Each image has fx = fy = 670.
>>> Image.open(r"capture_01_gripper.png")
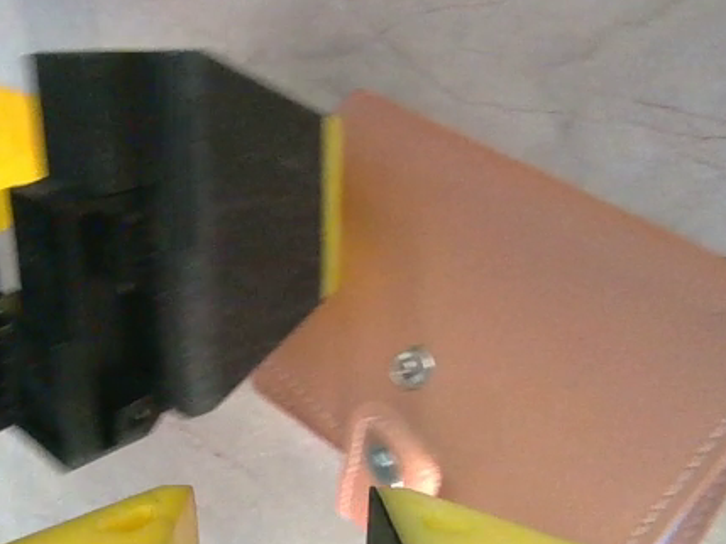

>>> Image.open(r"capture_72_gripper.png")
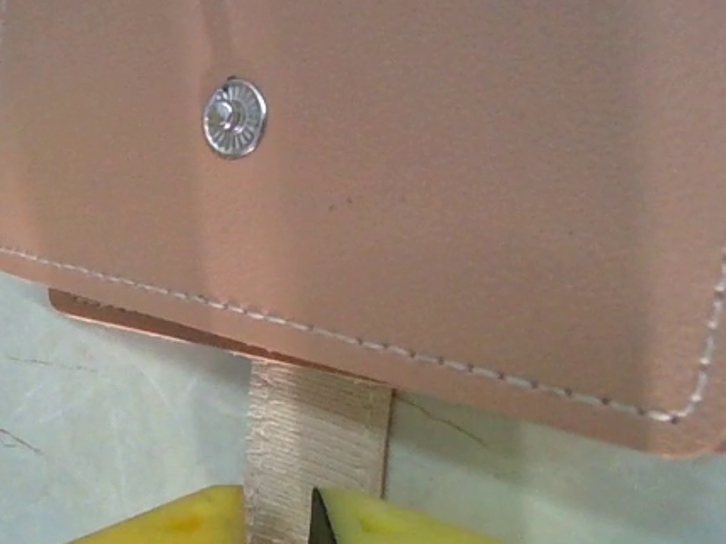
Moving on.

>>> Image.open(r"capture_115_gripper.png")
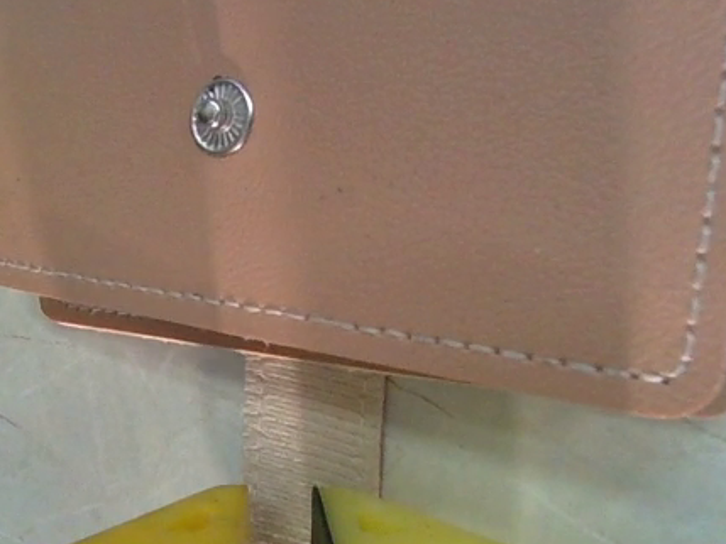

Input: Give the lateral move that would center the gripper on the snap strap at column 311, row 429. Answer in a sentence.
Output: To line the gripper up with the snap strap at column 311, row 429, it needs to move 0.4cm to the right.
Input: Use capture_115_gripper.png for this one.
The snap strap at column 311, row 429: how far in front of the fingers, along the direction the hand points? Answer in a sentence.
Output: Along where the gripper points, the separation between its tips and the snap strap at column 311, row 429 is 0.8cm.
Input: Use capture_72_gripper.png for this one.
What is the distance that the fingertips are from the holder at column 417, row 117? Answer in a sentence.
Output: The distance from the fingertips to the holder at column 417, row 117 is 5.9cm.
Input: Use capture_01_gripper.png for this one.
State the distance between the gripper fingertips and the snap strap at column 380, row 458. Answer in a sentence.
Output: From the end effector fingertips to the snap strap at column 380, row 458 it is 4.8cm.
